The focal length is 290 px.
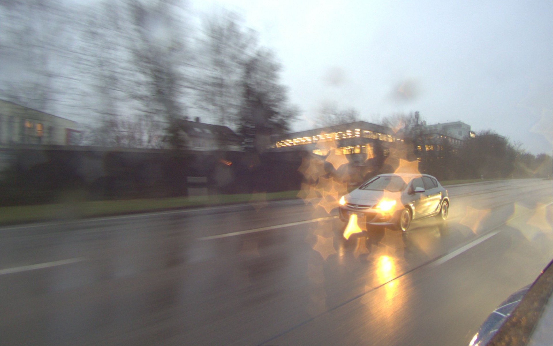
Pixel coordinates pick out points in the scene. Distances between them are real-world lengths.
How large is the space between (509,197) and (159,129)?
2023cm

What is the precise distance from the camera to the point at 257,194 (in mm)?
16845

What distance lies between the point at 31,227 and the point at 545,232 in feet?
42.3

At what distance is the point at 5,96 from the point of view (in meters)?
12.2

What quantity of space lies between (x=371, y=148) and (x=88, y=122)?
30952 millimetres

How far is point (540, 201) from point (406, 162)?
2885cm

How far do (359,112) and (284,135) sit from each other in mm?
15422

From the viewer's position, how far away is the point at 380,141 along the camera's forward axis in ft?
139

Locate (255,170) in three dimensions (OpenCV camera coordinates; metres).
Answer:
(-1.25, 0.06, 20.04)

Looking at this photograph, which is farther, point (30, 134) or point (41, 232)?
point (30, 134)

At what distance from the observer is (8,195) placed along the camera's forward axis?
39.6 ft

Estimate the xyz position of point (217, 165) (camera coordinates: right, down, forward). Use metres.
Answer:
(-3.36, -0.22, 17.38)

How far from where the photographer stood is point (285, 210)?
10676mm

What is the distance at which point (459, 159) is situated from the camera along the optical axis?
204 ft

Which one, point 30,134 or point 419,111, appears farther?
point 419,111

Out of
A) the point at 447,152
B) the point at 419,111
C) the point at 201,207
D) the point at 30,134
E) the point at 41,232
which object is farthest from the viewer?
the point at 447,152

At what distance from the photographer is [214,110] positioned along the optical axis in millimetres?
17889

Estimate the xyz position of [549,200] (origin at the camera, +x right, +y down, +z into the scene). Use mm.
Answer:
(14207, 1515, 14657)

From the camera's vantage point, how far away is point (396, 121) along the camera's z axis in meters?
47.3

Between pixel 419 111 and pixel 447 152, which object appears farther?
pixel 447 152

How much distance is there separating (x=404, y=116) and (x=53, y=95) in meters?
43.8

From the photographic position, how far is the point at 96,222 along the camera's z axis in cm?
812

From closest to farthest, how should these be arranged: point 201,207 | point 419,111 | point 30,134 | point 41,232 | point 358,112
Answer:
point 41,232 → point 201,207 → point 30,134 → point 358,112 → point 419,111
